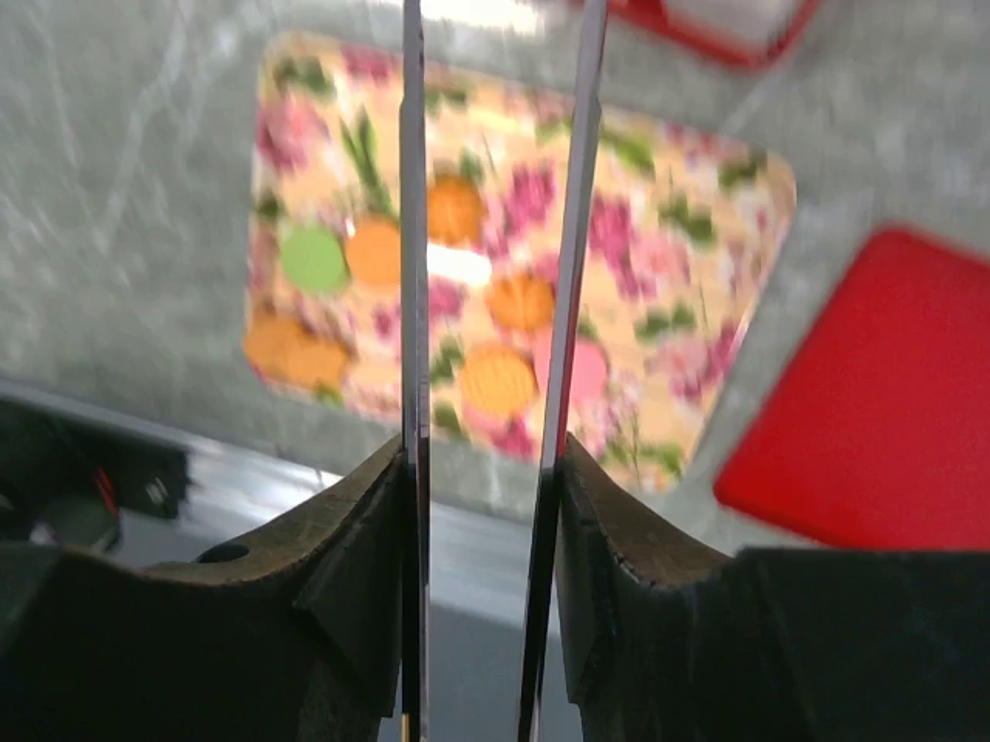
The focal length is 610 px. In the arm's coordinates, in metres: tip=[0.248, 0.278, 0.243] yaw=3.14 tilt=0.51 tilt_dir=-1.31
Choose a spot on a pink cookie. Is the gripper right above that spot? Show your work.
Pink cookie: pixel (590, 379)
Where the gripper would land: (558, 255)
Offset right in the image ≈ 0.022 m
Offset up in the image ≈ -0.076 m
Image right, in the arm's axes = (cos(yaw), sin(yaw)) = (cos(3.14), sin(3.14)) = (-1.000, 0.002)
Image up, in the arm's axes = (-sin(yaw), cos(yaw)) = (-0.002, -1.000)
Move = offset right × image right + offset up × image up = 0.022 × (-1.000, 0.002) + (-0.076) × (-0.002, -1.000) = (-0.022, 0.076) m
New position = tip + move = (0.248, 0.278) + (-0.022, 0.076) = (0.226, 0.354) m
Length of the move = √((-0.022)² + 0.076²) = 0.079 m
Lined up (within 0.02 m)? 0.079 ≥ 0.02, so no
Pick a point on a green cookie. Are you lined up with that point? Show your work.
Green cookie: pixel (314, 266)
Where the gripper would land: (558, 255)
Offset right in the image ≈ -0.149 m
Offset up in the image ≈ -0.009 m
Image right, in the arm's axes = (cos(yaw), sin(yaw)) = (cos(3.14), sin(3.14)) = (-1.000, 0.002)
Image up, in the arm's axes = (-sin(yaw), cos(yaw)) = (-0.002, -1.000)
Move = offset right × image right + offset up × image up = -0.149 × (-1.000, 0.002) + (-0.009) × (-0.002, -1.000) = (0.149, 0.009) m
New position = tip + move = (0.248, 0.278) + (0.149, 0.009) = (0.397, 0.287) m
Length of the move = √(0.149² + 0.009²) = 0.149 m
Lined up (within 0.02 m)? 0.149 ≥ 0.02, so no
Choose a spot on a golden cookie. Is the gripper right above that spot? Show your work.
Golden cookie: pixel (497, 377)
Where the gripper would land: (558, 255)
Offset right in the image ≈ -0.035 m
Offset up in the image ≈ -0.076 m
Image right, in the arm's axes = (cos(yaw), sin(yaw)) = (cos(3.14), sin(3.14)) = (-1.000, 0.002)
Image up, in the arm's axes = (-sin(yaw), cos(yaw)) = (-0.002, -1.000)
Move = offset right × image right + offset up × image up = -0.035 × (-1.000, 0.002) + (-0.076) × (-0.002, -1.000) = (0.035, 0.076) m
New position = tip + move = (0.248, 0.278) + (0.035, 0.076) = (0.283, 0.354) m
Length of the move = √(0.035² + 0.076²) = 0.084 m
Lined up (within 0.02 m)? 0.084 ≥ 0.02, so no
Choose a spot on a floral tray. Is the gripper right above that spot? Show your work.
Floral tray: pixel (692, 207)
Where the gripper would land: (558, 255)
Offset right in the image ≈ 0.073 m
Offset up in the image ≈ 0.028 m
Image right, in the arm's axes = (cos(yaw), sin(yaw)) = (cos(3.14), sin(3.14)) = (-1.000, 0.002)
Image up, in the arm's axes = (-sin(yaw), cos(yaw)) = (-0.002, -1.000)
Move = offset right × image right + offset up × image up = 0.073 × (-1.000, 0.002) + 0.028 × (-0.002, -1.000) = (-0.073, -0.028) m
New position = tip + move = (0.248, 0.278) + (-0.073, -0.028) = (0.175, 0.250) m
Length of the move = √((-0.073)² + (-0.028)²) = 0.078 m
Lined up (within 0.02 m)? 0.078 ≥ 0.02, so no
